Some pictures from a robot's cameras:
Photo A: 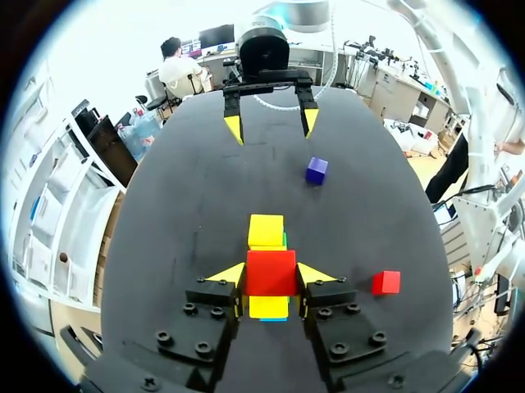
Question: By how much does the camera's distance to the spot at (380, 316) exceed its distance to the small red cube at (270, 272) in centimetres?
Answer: 6.5 cm

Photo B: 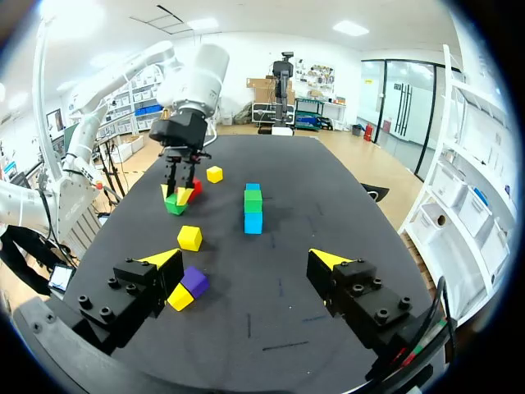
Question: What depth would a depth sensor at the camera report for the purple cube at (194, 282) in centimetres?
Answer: 19.2 cm

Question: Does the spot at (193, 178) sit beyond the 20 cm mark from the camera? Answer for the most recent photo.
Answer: Yes

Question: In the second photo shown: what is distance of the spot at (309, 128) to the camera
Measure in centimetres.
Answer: 382.4 cm

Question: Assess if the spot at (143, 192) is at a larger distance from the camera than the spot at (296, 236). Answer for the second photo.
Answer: Yes

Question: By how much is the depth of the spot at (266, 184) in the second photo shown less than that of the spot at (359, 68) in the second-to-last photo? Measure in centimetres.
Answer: 121.0 cm

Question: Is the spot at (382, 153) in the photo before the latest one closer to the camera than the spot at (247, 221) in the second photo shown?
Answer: No

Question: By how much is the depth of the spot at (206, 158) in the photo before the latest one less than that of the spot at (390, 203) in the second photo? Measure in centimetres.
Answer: 124.7 cm

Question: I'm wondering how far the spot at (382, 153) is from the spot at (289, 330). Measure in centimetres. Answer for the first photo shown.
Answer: 40.4 cm

